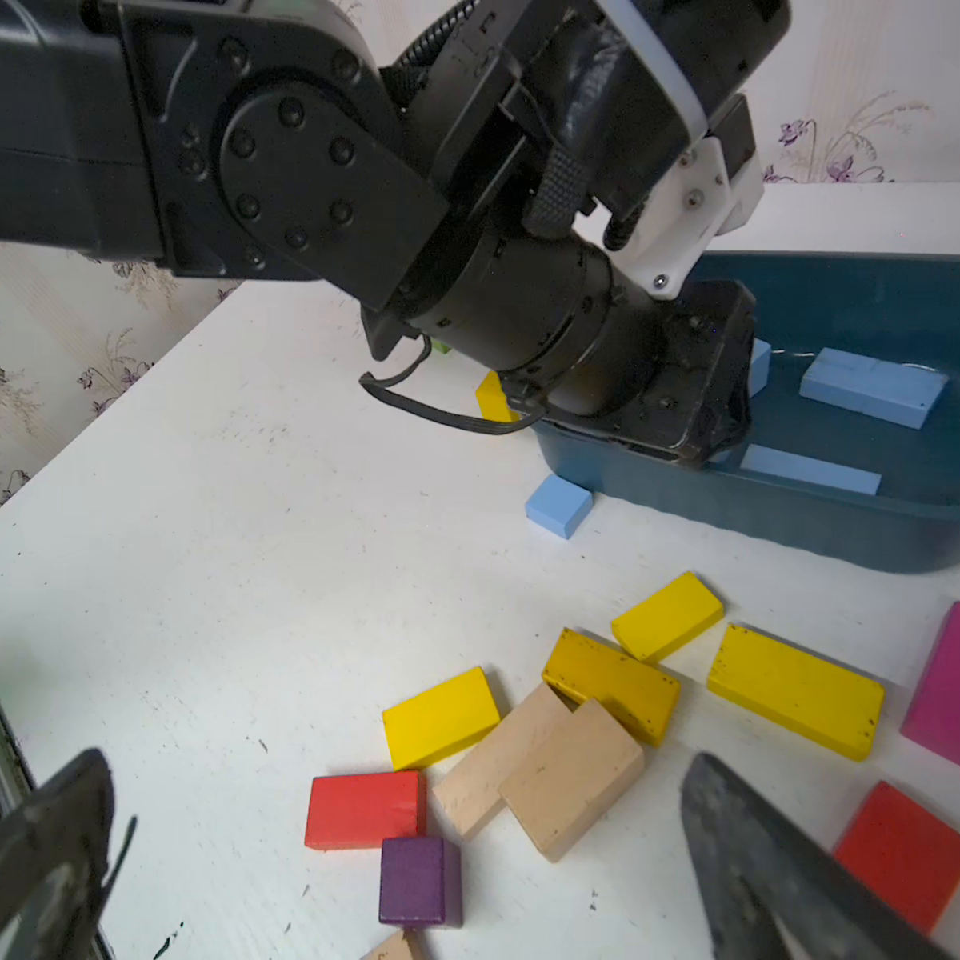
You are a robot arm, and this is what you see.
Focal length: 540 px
The side-to-side move that centers the gripper on the red block located at (366, 808) is 1.9 centimeters to the left.
Getting the TCP in line with the purple block located at (420, 862) takes 0.7 centimeters to the right and 16.0 centimeters down.
The approach depth from the fingertips to the red block located at (366, 808) is about 11.0 centimeters.
In end-effector coordinates, the vertical delta from the gripper's pointing axis to the red block located at (366, 808) is 17.2 centimeters down.
